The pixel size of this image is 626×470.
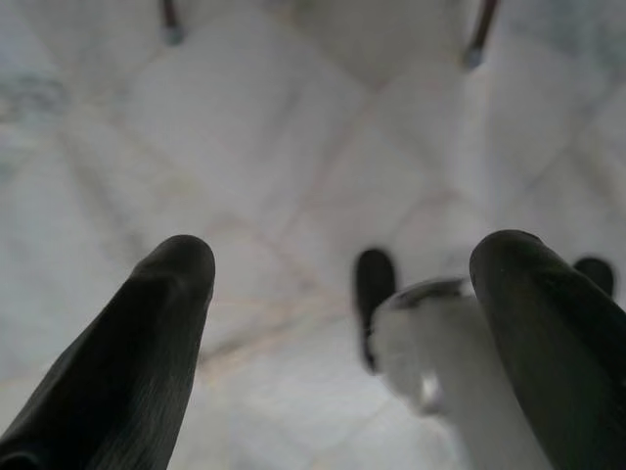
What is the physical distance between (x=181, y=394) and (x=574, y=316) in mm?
73

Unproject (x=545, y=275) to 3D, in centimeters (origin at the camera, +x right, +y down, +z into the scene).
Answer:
(4.5, 0.8, 7.7)

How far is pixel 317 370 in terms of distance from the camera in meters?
0.610

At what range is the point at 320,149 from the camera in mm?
602

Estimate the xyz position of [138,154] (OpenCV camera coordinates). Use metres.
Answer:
(-0.277, -0.126, 0.617)

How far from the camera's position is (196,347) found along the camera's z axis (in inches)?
3.36

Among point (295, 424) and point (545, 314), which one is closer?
point (545, 314)

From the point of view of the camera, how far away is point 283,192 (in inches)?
23.87

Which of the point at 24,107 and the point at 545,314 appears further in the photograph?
the point at 24,107

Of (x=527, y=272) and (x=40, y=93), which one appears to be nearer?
(x=527, y=272)

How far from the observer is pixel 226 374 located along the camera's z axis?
617mm

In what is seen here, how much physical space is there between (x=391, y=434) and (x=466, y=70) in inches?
22.24

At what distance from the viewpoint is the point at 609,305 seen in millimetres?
67

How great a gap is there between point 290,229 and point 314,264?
0.065 meters

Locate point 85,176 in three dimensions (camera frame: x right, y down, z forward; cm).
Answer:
(-36.4, -9.2, 62.3)

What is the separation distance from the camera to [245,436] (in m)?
0.619

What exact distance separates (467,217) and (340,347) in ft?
0.900

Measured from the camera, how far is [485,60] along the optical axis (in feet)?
1.947

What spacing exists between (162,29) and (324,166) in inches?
12.46

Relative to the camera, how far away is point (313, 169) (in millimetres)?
603

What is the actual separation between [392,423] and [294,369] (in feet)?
0.563
